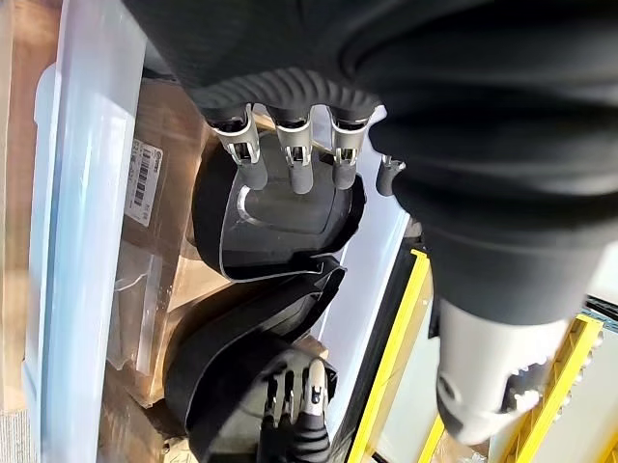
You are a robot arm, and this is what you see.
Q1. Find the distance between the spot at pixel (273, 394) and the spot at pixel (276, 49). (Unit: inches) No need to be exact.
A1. They're about 13 inches apart.

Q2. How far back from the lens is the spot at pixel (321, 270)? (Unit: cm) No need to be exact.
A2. Close to 44 centimeters.

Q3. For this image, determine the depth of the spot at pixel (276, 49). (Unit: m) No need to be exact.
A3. I'd say 0.06 meters.

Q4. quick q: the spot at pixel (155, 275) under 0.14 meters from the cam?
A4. no

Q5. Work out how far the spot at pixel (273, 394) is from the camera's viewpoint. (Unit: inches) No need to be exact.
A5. Around 13 inches.

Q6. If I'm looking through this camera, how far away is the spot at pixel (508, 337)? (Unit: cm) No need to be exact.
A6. Maybe 6 centimeters.

